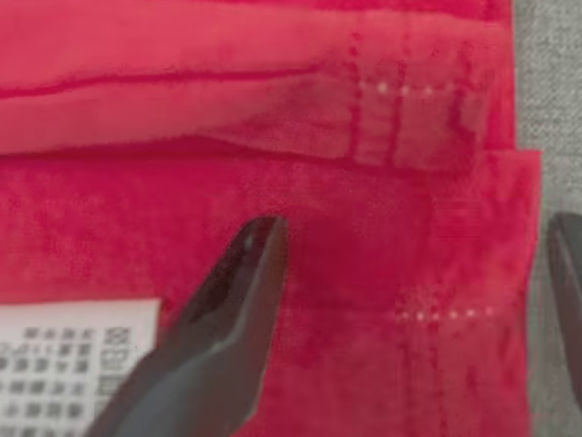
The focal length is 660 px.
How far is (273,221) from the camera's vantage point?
9.9cm

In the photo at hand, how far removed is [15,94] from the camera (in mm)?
98

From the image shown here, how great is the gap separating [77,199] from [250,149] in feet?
0.086

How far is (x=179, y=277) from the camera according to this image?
4.05 inches

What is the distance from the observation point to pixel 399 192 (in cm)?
9.8

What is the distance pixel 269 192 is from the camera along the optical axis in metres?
0.102

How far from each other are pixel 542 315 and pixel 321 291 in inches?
1.37

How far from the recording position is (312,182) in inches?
3.95

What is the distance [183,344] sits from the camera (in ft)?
0.273

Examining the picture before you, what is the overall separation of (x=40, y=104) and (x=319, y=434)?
6.1 cm

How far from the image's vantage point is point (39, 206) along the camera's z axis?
10.5 centimetres

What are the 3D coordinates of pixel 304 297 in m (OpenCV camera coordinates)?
(0.002, 0.012, 0.102)

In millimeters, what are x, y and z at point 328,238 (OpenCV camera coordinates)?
(6, 3, 101)

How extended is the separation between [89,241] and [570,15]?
0.272 ft

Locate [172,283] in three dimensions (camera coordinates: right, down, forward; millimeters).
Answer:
(-16, 9, 103)

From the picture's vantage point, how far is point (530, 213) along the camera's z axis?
9.4cm

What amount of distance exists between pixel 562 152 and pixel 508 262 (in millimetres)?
22
